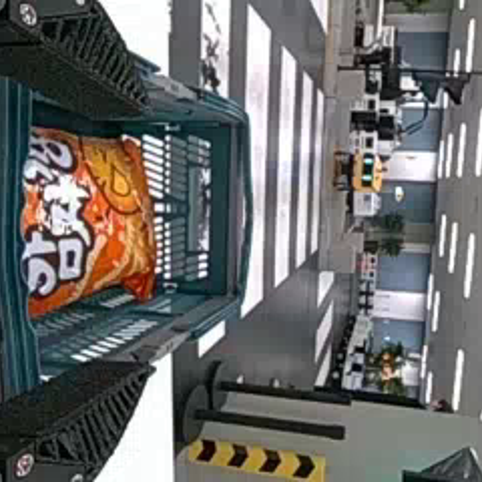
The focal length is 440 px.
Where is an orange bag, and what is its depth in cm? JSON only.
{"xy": [89, 231], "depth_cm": 34.0}
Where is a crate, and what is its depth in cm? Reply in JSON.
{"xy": [201, 306], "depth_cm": 41.5}
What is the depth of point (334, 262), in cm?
685.8
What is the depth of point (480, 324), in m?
7.087
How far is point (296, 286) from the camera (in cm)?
522.3
